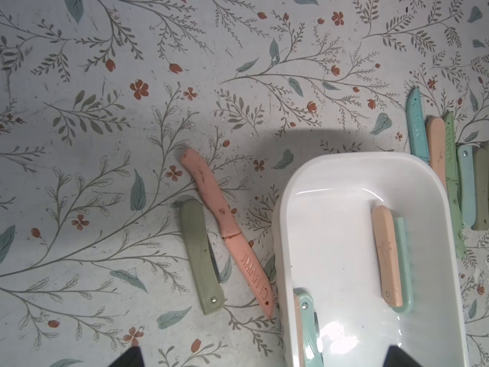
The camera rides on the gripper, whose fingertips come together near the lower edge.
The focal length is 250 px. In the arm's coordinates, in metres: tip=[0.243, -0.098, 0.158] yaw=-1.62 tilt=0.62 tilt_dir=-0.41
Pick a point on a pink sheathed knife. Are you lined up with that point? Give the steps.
Pink sheathed knife: at (193, 162)
Where the gripper would land if lowered vertically: (225, 291)
Gap right in the image ≈ -0.032 m
Gap up in the image ≈ 0.114 m
Image right, in the arm's axes = (cos(yaw), sin(yaw)) = (cos(-1.62), sin(-1.62)) = (-0.049, -0.999)
Image up, in the arm's axes = (-sin(yaw), cos(yaw)) = (0.999, -0.049)
Move = gap right × image right + gap up × image up = -0.032 × (-0.049, -0.999) + 0.114 × (0.999, -0.049) = (0.115, 0.026) m
Goal = tip + move = (0.243, -0.098) + (0.115, 0.026) = (0.358, -0.072) m
Length of the move = √(0.115² + 0.026²) = 0.118 m
Lined up (within 0.02 m)? 0.118 ≥ 0.02, so no
